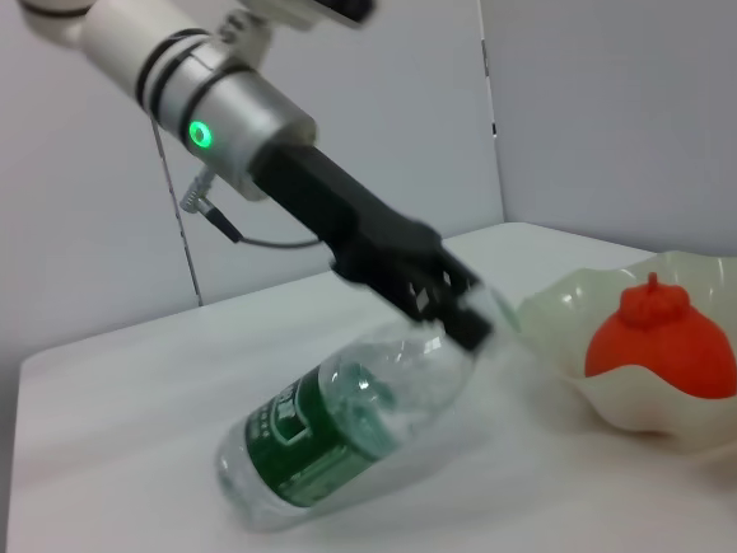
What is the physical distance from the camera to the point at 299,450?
0.391m

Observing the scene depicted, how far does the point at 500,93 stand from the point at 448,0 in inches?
4.88

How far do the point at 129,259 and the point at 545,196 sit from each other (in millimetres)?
478

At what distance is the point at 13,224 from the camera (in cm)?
76.5

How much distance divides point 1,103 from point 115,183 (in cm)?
12.4

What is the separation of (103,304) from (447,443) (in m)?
0.476

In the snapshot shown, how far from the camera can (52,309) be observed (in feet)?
2.613

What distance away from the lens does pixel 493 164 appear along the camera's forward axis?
0.969 m

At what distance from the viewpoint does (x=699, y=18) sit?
2.165 feet

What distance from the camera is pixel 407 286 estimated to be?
0.390m

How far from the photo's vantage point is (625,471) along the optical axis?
1.361ft

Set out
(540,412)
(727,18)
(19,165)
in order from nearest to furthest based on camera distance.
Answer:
(540,412), (727,18), (19,165)

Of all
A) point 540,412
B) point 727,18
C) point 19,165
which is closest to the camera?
point 540,412

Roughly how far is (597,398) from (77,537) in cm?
30.4

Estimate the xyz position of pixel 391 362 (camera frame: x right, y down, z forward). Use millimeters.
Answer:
(12, 44, 394)

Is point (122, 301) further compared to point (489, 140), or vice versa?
point (489, 140)

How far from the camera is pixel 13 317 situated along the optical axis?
78.2 cm

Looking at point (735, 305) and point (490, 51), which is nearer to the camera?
point (735, 305)

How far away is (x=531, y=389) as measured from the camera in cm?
52.8

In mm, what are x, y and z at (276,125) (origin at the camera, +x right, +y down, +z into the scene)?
(-48, -79, 403)

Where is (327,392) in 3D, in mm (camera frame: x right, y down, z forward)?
(-20, 58, 387)

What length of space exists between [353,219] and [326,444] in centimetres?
11.4

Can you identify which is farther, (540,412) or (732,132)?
(732,132)
